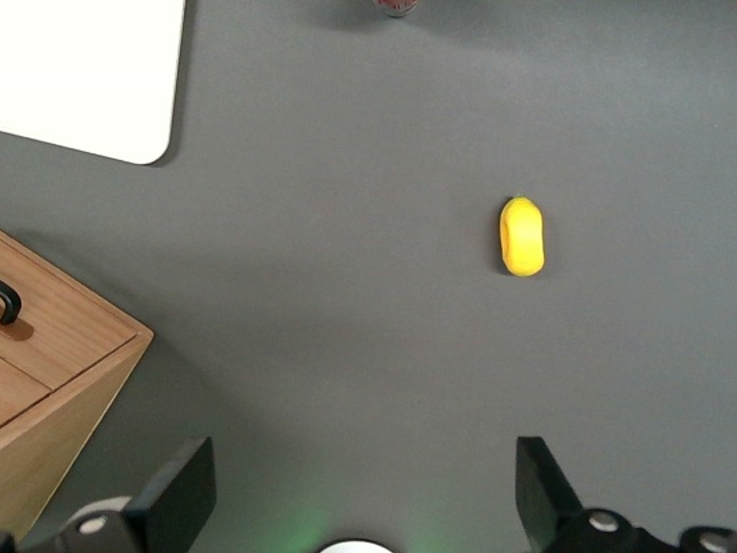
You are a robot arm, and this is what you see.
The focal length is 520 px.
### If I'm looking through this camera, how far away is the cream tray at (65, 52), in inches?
Somewhere near 21.8 in.

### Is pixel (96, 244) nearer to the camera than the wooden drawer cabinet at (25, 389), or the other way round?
The wooden drawer cabinet at (25, 389), it seems.

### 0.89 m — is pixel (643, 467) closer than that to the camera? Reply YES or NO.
YES

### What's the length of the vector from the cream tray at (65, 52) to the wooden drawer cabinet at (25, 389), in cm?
Somewhere around 35.2 cm.

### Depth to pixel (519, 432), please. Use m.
Depth: 0.637 m.

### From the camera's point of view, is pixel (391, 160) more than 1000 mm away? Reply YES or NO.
NO

